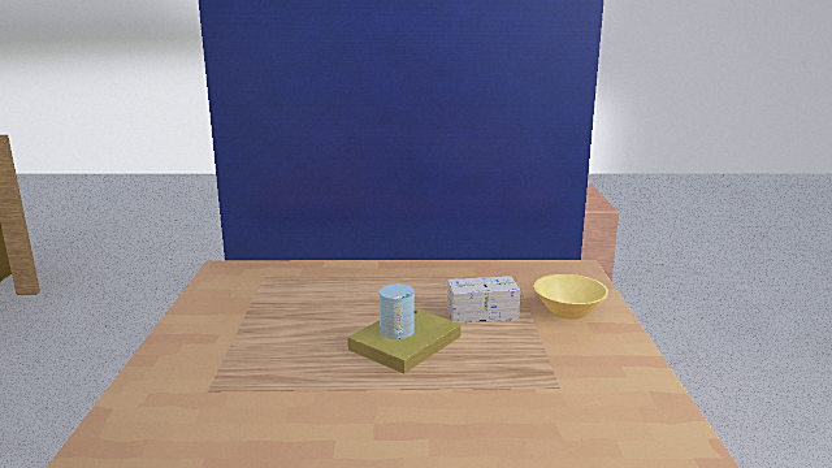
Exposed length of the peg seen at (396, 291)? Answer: 6.7 centimetres.
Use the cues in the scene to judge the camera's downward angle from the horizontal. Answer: 20°.
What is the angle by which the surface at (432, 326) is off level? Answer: 0°.
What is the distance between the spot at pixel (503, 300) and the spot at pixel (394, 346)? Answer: 21.7 centimetres.
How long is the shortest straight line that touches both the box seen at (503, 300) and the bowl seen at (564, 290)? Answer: 3.3 centimetres.
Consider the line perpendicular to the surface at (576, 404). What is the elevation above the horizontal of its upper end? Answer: 90°.
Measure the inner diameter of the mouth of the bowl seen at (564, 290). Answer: 11.6 centimetres.
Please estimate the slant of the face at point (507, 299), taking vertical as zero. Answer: 0°.
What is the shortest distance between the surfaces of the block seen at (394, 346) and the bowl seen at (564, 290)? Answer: 15.2 centimetres.
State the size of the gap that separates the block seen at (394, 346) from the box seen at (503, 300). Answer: 2.8 centimetres.
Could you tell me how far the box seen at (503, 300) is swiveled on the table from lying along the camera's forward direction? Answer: 82°.
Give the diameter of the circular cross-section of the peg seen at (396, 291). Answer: 5.3 centimetres.
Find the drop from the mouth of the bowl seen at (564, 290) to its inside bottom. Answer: 4.0 centimetres.
